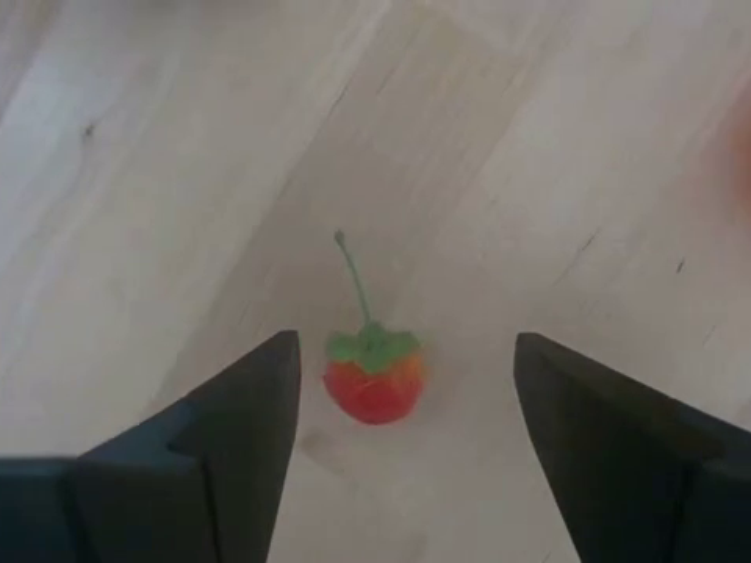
Operator: How far to go forward till I'm level with the small red green-topped fruit at 373,376, in cm? Roughly is fine. Format: JSON
Robot: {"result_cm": 2}
Operator: In the robot's wrist image, does the tool tip move up or down to aim at the small red green-topped fruit at 373,376? Format: JSON
Robot: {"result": "down"}
